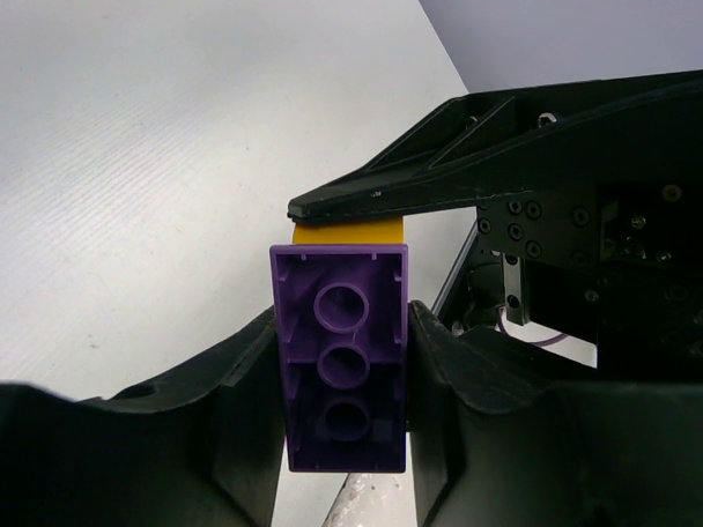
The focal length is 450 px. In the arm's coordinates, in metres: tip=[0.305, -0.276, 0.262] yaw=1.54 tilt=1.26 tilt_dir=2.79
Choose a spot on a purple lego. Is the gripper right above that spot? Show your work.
Purple lego: at (340, 295)
Spot straight below the gripper: (117, 339)
Gap right in the image: about -0.021 m (measured parallel to the ground, though from here the point appears right of the landing spot)
Gap up in the image: about 0.000 m
Image right, in the arm's axes = (cos(yaw), sin(yaw)) = (cos(1.54), sin(1.54)) = (0.031, 1.000)
Image up, in the arm's axes = (-sin(yaw), cos(yaw)) = (-1.000, 0.031)
Move = gap right * image right + gap up * image up = -0.021 * (0.031, 1.000) + 0.000 * (-1.000, 0.031) = (-0.001, -0.021) m
Target = tip + move = (0.305, -0.276) + (-0.001, -0.021) = (0.304, -0.297) m
Distance to move = sqrt((-0.001)^2 + (-0.021)^2) = 0.021 m
Lined up (within 0.02 m)? 0.021 >= 0.02, so no
